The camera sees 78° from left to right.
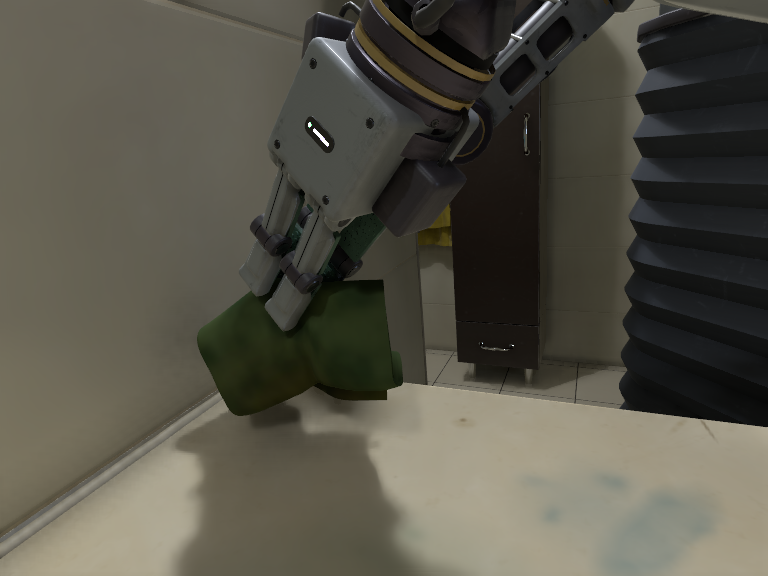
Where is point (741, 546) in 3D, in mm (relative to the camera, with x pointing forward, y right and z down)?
(220, 167, 120)

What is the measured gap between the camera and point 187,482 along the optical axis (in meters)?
0.300

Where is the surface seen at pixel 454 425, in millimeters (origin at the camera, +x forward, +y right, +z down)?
(335, 50, 97)

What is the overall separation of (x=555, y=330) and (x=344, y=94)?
2213 mm

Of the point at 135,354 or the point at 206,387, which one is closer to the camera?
the point at 135,354

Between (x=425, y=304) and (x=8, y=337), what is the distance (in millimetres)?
2240

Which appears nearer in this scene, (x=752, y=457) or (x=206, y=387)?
(x=752, y=457)

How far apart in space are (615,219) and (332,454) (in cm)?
199.6

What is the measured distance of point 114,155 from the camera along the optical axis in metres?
0.310

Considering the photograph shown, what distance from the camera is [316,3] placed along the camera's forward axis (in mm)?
522

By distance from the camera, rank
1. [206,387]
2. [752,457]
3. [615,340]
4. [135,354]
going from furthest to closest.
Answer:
[615,340] → [206,387] → [135,354] → [752,457]

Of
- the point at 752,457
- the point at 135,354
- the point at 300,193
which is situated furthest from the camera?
the point at 135,354

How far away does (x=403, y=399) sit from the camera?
1.232 ft

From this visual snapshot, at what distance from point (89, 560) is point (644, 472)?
0.307 metres

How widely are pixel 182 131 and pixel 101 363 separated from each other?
0.587ft

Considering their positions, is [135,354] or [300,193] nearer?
[300,193]

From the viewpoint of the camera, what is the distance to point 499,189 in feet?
5.995

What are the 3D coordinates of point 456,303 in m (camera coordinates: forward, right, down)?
(2.037, 0.313, 0.067)

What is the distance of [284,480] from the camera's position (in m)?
0.293

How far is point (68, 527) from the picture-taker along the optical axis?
0.270 meters

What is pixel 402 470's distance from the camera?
0.293 metres

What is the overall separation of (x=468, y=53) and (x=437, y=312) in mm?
2280

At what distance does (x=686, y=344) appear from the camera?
51.8 cm
